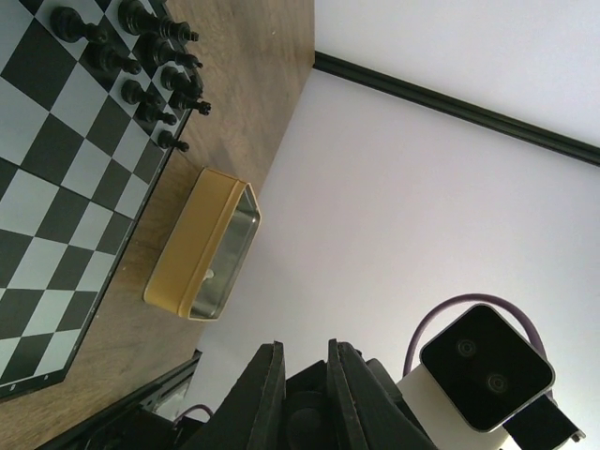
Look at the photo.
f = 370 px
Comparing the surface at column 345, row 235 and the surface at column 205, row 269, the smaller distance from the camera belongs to the surface at column 205, row 269.
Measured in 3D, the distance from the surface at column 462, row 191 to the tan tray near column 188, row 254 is 664 mm.
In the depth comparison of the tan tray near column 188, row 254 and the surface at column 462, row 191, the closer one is the tan tray near column 188, row 254.
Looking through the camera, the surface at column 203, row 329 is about 755 mm away.
